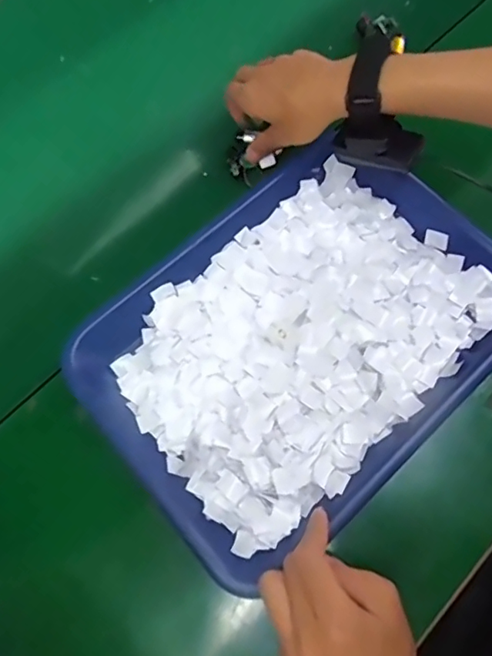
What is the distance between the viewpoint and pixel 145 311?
0.452m

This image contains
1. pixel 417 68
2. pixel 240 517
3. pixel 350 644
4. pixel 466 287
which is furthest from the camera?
pixel 466 287

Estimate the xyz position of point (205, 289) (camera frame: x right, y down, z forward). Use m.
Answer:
(-0.035, -0.034, 0.459)

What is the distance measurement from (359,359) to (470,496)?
15.2 centimetres

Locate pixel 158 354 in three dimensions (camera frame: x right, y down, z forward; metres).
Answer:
(-0.073, 0.021, 0.446)

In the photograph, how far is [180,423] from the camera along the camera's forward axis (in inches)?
16.57

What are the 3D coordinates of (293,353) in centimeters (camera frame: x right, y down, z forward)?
(4.0, 2.0, 43.1)

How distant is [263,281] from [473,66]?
0.230 meters

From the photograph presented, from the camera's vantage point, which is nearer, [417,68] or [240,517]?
[417,68]

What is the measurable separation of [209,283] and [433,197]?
213 mm

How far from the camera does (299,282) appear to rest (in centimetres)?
45.1

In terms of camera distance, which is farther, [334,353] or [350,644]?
[334,353]

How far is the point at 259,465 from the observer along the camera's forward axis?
402 mm

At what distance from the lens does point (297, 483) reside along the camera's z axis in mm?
396

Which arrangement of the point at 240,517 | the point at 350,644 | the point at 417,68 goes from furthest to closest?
the point at 240,517
the point at 417,68
the point at 350,644

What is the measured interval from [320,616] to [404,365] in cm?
19.0

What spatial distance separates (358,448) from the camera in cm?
40.3

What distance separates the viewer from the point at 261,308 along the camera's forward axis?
445mm

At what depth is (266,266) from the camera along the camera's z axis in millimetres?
460

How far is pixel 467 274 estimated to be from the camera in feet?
1.432

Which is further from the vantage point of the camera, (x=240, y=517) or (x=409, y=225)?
(x=409, y=225)

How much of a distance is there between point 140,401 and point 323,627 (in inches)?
8.35

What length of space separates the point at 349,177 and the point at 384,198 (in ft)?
0.130
